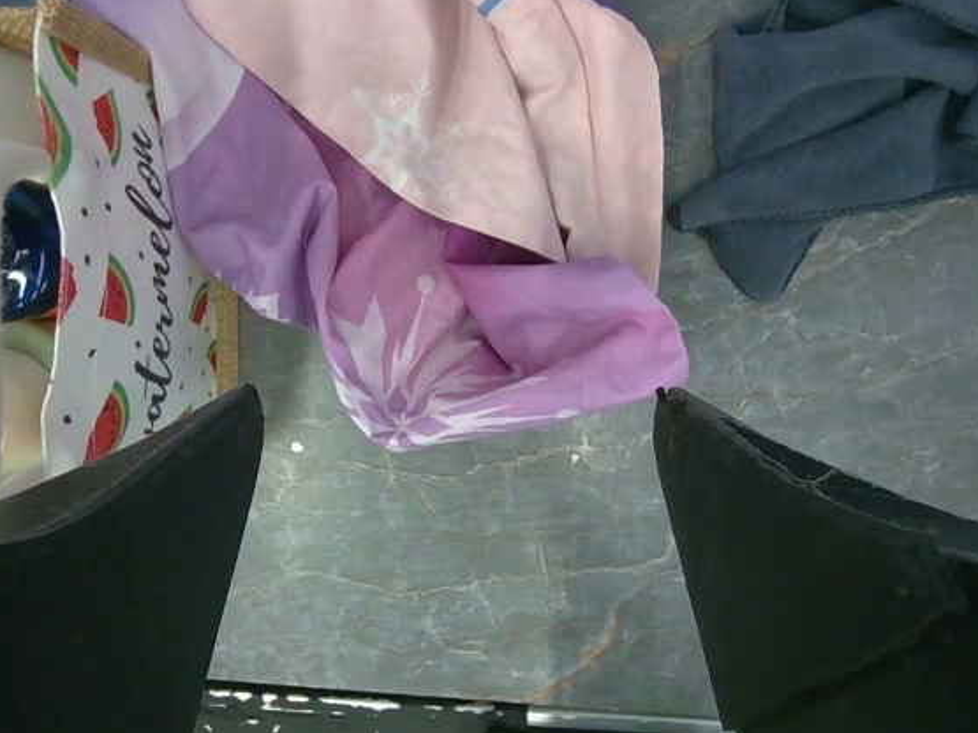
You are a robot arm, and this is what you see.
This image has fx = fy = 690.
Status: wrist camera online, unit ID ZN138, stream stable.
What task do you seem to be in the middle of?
I seem to be getting ready to pick up or fold a piece of fabric lying on the surface.
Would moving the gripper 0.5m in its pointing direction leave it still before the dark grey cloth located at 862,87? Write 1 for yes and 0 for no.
0
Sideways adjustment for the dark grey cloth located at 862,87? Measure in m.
right by 0.200
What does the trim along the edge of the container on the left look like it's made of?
Woven burlap or jute
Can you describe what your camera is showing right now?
Two dark gripper fingers reach over a grey, veined surface holding a crumpled pink and purple fabric with snowflake patterns, a dark grey-blue cloth on the right, and a watermelon-print container with items in it on the left.
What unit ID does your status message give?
ZN138
